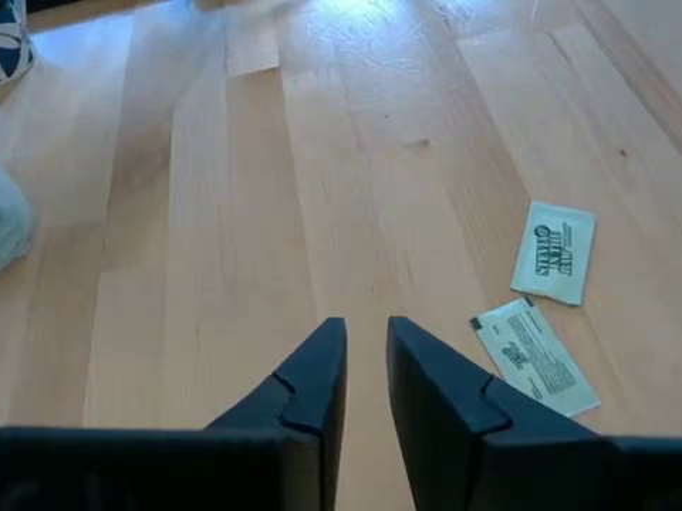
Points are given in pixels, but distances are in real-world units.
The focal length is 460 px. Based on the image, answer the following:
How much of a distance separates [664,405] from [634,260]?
7.8cm

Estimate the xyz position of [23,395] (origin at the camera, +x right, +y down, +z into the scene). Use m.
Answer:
(-0.188, 0.083, 0.257)

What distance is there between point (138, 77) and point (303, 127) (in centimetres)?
17.4

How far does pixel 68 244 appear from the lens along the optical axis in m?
0.311

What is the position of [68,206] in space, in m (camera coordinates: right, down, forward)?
(-0.204, -0.037, 0.329)

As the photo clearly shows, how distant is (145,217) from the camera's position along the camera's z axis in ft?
1.034

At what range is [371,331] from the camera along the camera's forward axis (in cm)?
25.6

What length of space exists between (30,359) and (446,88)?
1.109ft

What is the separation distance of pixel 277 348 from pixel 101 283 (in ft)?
0.432

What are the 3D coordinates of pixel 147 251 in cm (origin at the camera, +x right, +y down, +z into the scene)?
(-13.1, -0.2, 30.1)

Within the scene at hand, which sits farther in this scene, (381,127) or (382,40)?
(382,40)

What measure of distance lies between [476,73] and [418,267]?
0.173 meters

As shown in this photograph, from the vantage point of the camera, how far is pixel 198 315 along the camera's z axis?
272 mm

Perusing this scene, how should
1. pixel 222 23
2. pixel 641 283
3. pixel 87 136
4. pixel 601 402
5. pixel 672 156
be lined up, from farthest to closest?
pixel 222 23, pixel 87 136, pixel 672 156, pixel 641 283, pixel 601 402

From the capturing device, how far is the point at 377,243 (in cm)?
28.5

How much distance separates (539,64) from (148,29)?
1.157 feet

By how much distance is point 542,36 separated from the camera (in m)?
0.364

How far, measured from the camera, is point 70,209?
1.075 feet

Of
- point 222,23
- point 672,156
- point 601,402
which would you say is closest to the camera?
point 601,402

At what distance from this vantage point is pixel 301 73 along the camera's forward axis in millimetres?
374

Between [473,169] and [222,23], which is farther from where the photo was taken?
[222,23]

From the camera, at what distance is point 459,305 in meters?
0.259

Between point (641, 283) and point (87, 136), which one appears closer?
point (641, 283)
